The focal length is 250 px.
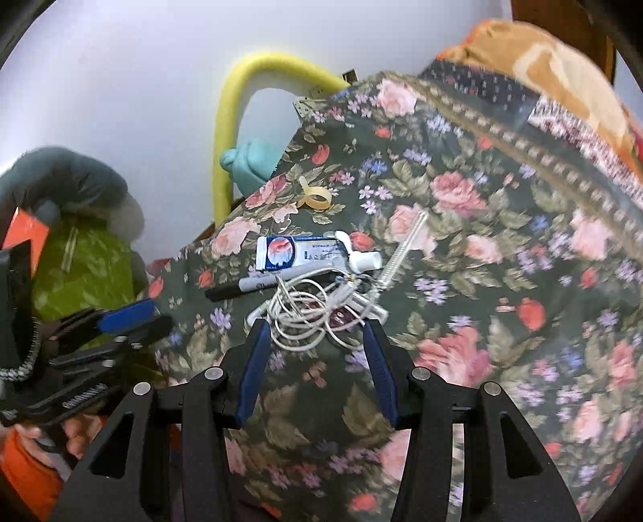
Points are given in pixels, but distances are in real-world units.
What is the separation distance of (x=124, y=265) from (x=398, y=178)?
0.740 metres

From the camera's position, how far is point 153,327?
0.151m

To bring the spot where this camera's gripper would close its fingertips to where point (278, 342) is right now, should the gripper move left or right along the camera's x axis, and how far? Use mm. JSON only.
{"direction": "left", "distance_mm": 28}

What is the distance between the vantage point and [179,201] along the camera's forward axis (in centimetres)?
76.8

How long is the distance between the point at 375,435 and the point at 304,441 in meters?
0.046

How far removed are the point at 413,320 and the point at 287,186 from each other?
7.56 inches

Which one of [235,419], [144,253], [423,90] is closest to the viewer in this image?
[235,419]

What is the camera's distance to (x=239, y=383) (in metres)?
0.074

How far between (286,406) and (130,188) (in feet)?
2.682

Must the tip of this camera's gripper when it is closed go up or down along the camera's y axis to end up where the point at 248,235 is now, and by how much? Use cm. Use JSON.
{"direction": "up", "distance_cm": 6.5}

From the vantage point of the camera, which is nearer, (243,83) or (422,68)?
(243,83)

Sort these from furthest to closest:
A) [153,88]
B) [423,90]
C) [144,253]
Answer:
[144,253] → [153,88] → [423,90]

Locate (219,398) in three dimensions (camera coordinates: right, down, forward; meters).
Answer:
(-0.030, 0.043, 0.068)

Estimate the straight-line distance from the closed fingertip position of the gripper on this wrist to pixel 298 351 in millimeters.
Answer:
57

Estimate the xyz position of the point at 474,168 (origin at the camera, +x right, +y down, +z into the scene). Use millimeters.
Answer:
(170, -102, 207)

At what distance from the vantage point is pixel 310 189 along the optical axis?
0.201 metres

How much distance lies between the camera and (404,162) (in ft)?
0.729

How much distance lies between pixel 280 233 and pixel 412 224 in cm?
11.6

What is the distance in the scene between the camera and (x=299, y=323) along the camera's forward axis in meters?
0.185

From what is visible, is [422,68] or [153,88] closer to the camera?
[153,88]

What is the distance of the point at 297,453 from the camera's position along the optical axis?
5.09 inches

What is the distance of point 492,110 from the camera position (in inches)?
7.88

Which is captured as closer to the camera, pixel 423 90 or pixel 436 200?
pixel 436 200

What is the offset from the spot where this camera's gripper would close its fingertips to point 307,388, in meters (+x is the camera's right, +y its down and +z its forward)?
(-0.005, 0.048, 0.027)

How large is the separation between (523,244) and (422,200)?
0.345 feet

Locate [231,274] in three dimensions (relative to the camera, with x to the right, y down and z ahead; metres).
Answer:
(-0.078, 0.009, 0.227)

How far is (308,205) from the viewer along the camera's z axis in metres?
0.220
